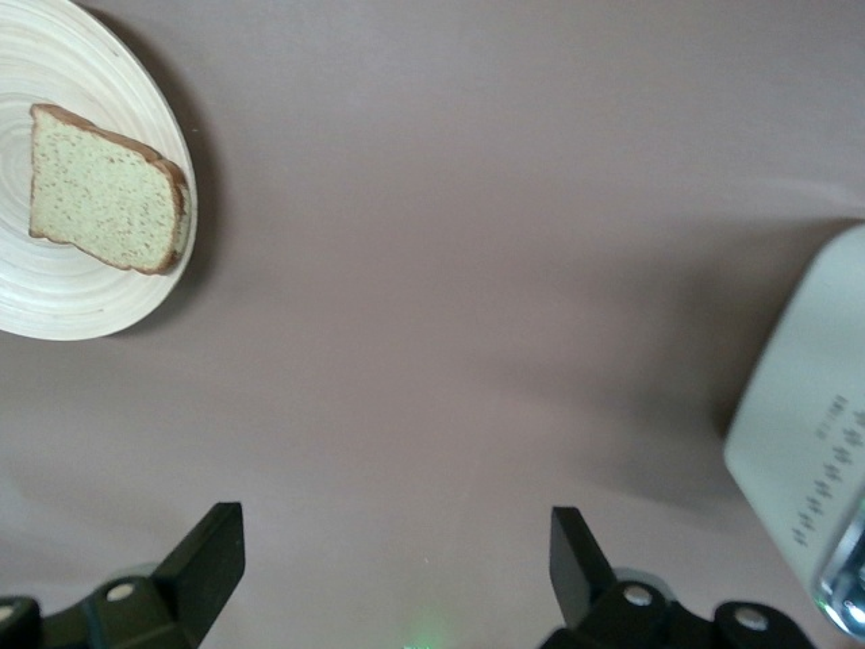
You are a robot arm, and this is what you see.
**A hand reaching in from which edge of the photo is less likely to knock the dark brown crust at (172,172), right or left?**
Right

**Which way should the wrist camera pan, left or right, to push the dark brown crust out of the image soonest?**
Right

